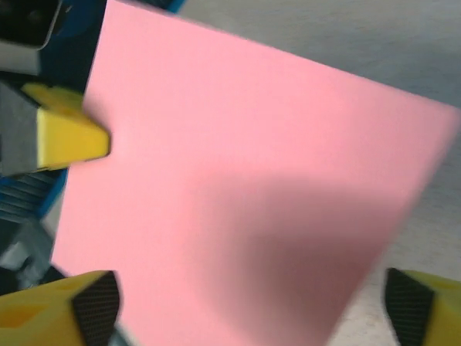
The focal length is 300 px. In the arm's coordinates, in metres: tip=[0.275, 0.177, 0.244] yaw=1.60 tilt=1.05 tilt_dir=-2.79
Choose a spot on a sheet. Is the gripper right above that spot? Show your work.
Sheet: at (247, 185)
Where the gripper would land: (307, 300)
Offset right in the picture ~ -0.015 m
Offset up in the picture ~ 0.048 m
Picture right, in the arm's axes = (cos(yaw), sin(yaw)) = (cos(1.60), sin(1.60)) = (-0.029, 1.000)
Picture up, in the arm's axes = (-sin(yaw), cos(yaw)) = (-1.000, -0.029)
Move = offset right * picture right + offset up * picture up = -0.015 * (-0.029, 1.000) + 0.048 * (-1.000, -0.029) = (-0.048, -0.016) m
Goal = tip + move = (0.275, 0.177) + (-0.048, -0.016) = (0.227, 0.161) m
Distance to move = sqrt((-0.048)**2 + (-0.016)**2) = 0.051 m
Lined up (within 0.02 m)? 0.051 >= 0.02, so no
